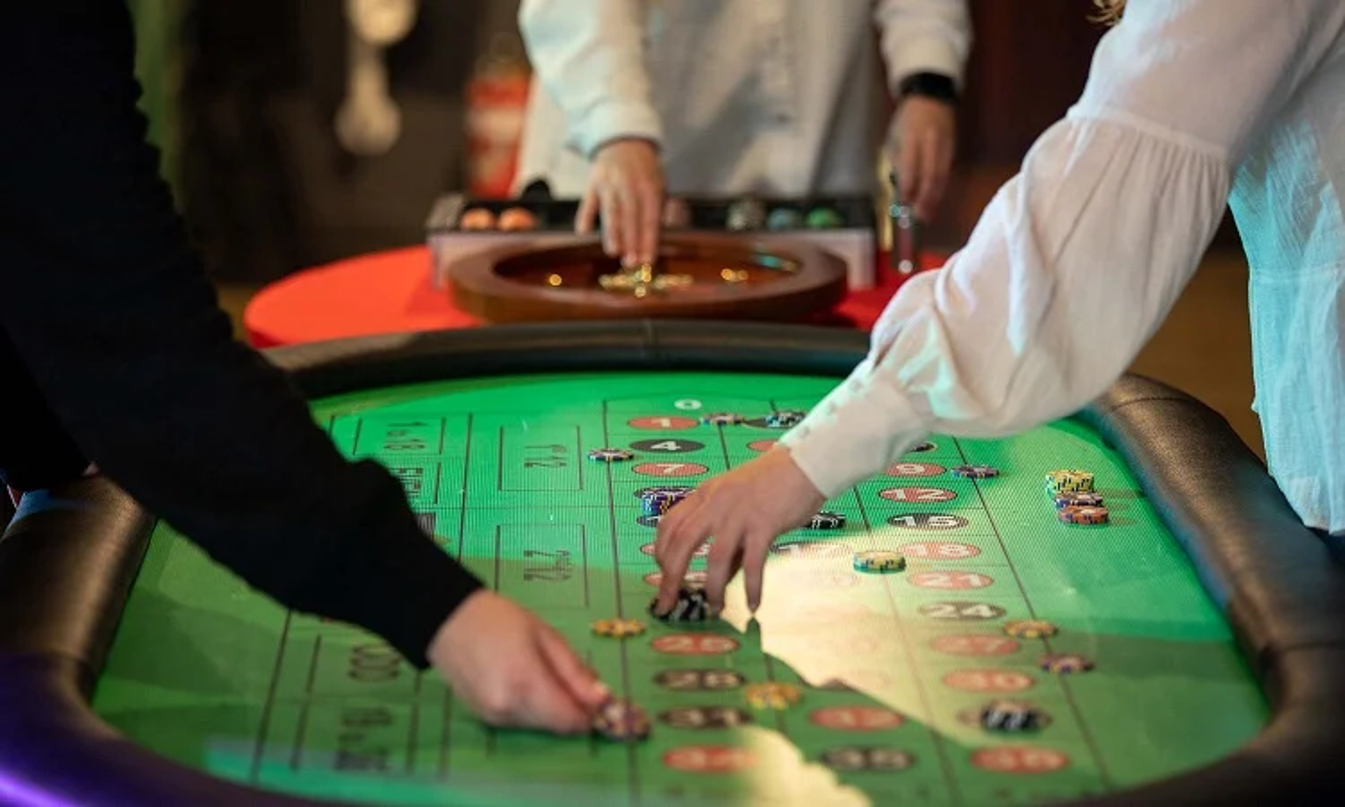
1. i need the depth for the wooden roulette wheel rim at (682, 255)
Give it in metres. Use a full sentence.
Looking through the camera, the wooden roulette wheel rim at (682, 255) is about 3.897 m away.
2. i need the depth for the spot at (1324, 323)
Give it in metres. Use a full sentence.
Looking through the camera, the spot at (1324, 323) is about 2.538 m away.
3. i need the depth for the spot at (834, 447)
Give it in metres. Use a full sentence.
Looking through the camera, the spot at (834, 447) is about 2.542 m away.
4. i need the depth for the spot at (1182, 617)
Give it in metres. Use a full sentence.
Looking through the camera, the spot at (1182, 617) is about 2.525 m away.
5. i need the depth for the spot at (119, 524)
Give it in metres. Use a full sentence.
Looking through the camera, the spot at (119, 524) is about 2.670 m away.
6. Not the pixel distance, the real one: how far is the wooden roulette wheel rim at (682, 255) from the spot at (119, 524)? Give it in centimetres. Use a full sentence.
The wooden roulette wheel rim at (682, 255) and the spot at (119, 524) sit about 135.6 cm from each other.
